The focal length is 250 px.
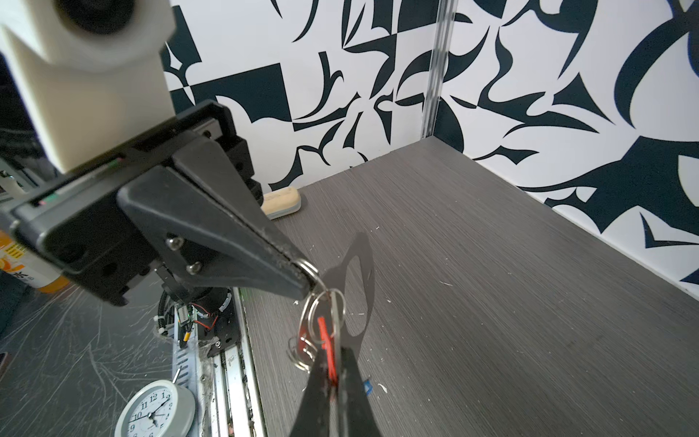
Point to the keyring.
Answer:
(309, 270)

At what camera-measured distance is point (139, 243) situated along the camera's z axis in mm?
116

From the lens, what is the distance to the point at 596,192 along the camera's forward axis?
50.9 centimetres

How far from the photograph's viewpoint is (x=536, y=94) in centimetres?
55.3

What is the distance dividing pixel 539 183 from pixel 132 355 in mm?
946

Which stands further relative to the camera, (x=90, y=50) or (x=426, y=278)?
(x=426, y=278)

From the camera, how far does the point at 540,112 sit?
55.6 centimetres

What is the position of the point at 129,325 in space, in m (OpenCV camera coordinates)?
(-0.403, 0.194, 0.482)

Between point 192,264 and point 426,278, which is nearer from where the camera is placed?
point 192,264

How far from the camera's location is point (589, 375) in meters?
0.35

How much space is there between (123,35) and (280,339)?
0.44 m

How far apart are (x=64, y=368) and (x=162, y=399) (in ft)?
0.83

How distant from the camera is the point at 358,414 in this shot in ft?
0.20

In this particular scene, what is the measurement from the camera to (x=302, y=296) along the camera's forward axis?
0.10 metres

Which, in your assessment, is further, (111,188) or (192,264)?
(192,264)

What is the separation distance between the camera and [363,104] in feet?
2.43

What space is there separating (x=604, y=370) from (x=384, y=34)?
0.78 meters

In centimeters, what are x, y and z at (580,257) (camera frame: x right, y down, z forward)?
(49.1, 6.7, 48.3)
